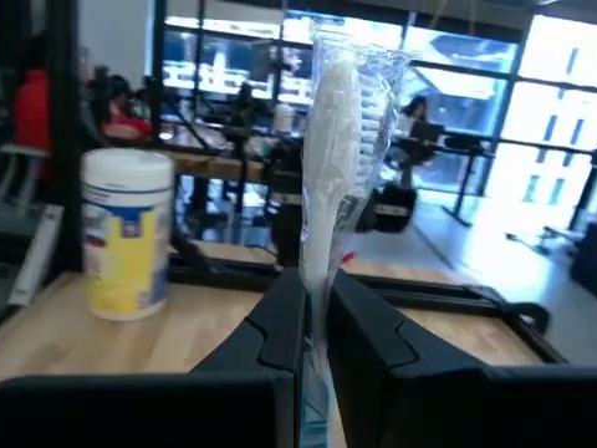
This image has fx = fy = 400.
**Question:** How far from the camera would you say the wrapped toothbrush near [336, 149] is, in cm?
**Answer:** around 10.4 cm

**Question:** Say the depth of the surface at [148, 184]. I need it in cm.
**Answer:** around 48.2 cm

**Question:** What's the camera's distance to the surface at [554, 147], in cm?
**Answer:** around 455.1 cm

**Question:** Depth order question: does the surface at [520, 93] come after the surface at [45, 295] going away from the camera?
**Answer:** yes

